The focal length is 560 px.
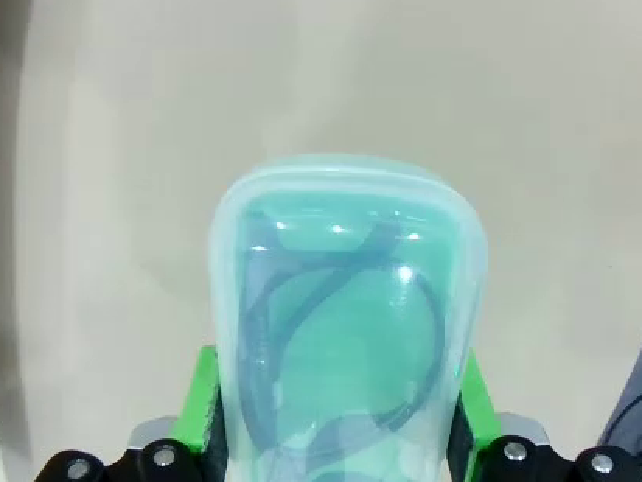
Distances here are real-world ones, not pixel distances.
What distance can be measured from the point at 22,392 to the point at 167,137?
0.592ft

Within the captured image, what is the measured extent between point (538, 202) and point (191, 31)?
0.573 feet

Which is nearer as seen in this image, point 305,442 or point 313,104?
point 305,442

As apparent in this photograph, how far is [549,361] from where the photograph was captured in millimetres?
278

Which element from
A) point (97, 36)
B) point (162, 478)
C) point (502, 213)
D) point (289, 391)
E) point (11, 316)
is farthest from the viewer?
point (11, 316)

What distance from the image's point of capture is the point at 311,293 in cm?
11.3

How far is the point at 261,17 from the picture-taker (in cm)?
22.4

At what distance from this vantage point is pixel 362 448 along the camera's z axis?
4.84 inches

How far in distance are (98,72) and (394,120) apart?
13.4cm

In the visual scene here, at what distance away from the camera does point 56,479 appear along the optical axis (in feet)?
0.30

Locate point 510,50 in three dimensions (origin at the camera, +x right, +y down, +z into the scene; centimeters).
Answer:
(8.1, -8.3, 22.5)

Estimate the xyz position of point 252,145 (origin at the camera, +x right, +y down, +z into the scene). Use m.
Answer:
(-0.030, -0.042, 0.243)

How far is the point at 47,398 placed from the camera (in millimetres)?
294

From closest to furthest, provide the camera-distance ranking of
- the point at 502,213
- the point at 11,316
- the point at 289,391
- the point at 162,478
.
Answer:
the point at 162,478, the point at 289,391, the point at 502,213, the point at 11,316

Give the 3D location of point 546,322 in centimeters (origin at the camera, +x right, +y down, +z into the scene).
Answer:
(11.5, 4.2, 27.0)

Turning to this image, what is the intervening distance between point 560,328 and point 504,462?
195 mm

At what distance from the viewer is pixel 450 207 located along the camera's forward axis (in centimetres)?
10.9

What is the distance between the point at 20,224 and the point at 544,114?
0.848 feet

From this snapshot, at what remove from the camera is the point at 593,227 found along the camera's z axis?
0.25m

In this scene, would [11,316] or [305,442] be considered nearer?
[305,442]

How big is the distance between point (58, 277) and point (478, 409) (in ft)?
0.74

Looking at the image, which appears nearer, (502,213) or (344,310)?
(344,310)

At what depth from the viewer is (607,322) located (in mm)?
269
